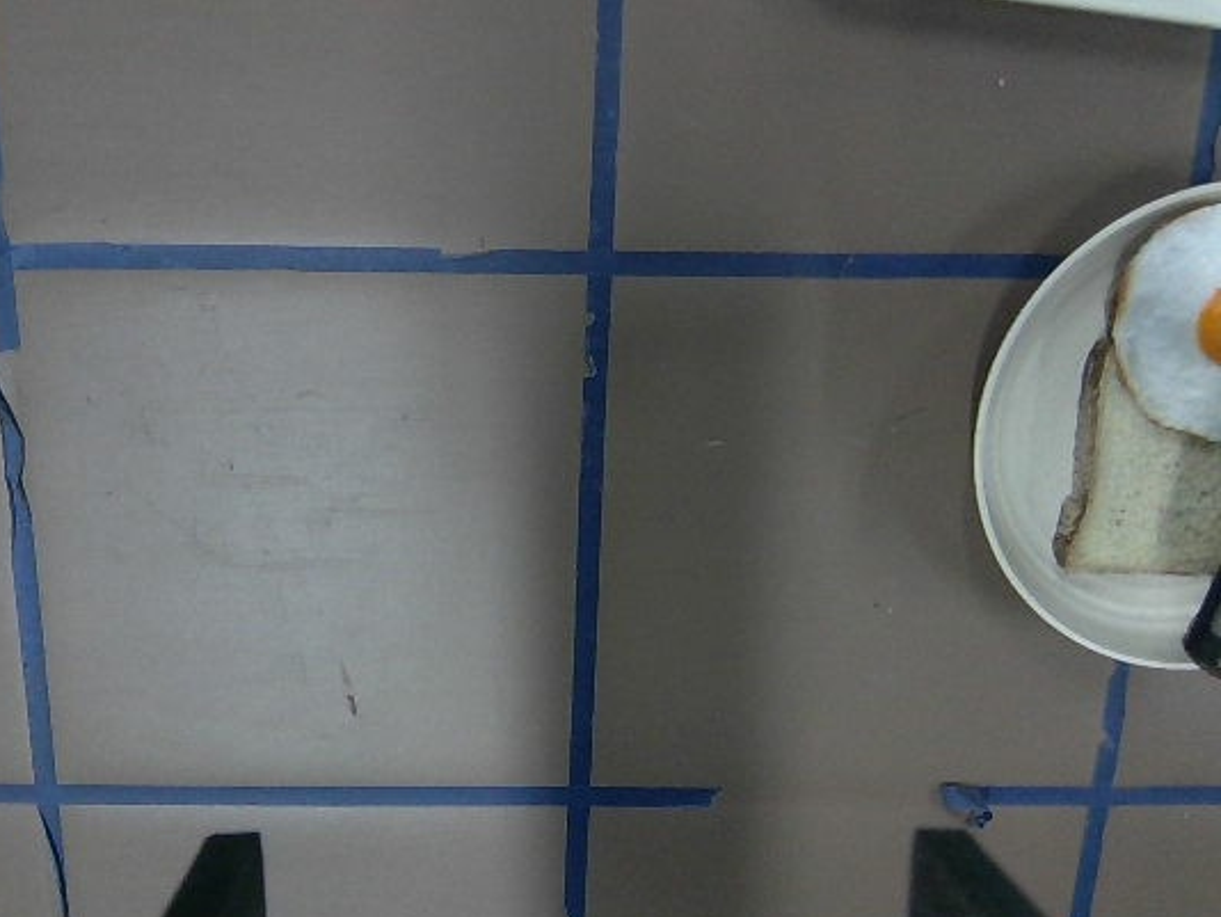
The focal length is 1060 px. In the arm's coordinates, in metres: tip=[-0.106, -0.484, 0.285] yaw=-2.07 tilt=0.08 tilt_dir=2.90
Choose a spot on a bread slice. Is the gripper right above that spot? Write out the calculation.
Bread slice: pixel (1142, 508)
Going straight down, the gripper lands at: (515, 482)
Gap right in the image ≈ 0.257 m
Gap up in the image ≈ -0.014 m
Image right, in the arm's axes = (cos(yaw), sin(yaw)) = (cos(-2.07), sin(-2.07)) = (-0.479, -0.878)
Image up, in the arm's axes = (-sin(yaw), cos(yaw)) = (0.878, -0.479)
Move = gap right × image right + gap up × image up = 0.257 × (-0.479, -0.878) + (-0.014) × (0.878, -0.479) = (-0.135, -0.219) m
Target = tip + move = (-0.106, -0.484) + (-0.135, -0.219) = (-0.241, -0.703) m
Distance to move = √((-0.135)² + (-0.219)²) = 0.257 m
Lined up (within 0.02 m)? 0.257 ≥ 0.02, so no
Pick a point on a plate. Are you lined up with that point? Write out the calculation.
Plate: pixel (1132, 620)
Going straight down, the gripper lands at: (515, 482)
Gap right in the image ≈ 0.264 m
Gap up in the image ≈ -0.066 m
Image right, in the arm's axes = (cos(yaw), sin(yaw)) = (cos(-2.07), sin(-2.07)) = (-0.479, -0.878)
Image up, in the arm's axes = (-sin(yaw), cos(yaw)) = (0.878, -0.479)
Move = gap right × image right + gap up × image up = 0.264 × (-0.479, -0.878) + (-0.066) × (0.878, -0.479) = (-0.184, -0.200) m
Target = tip + move = (-0.106, -0.484) + (-0.184, -0.200) = (-0.290, -0.684) m
Distance to move = √((-0.184)² + (-0.200)²) = 0.272 m
Lined up (within 0.02 m)? 0.272 ≥ 0.02, so no
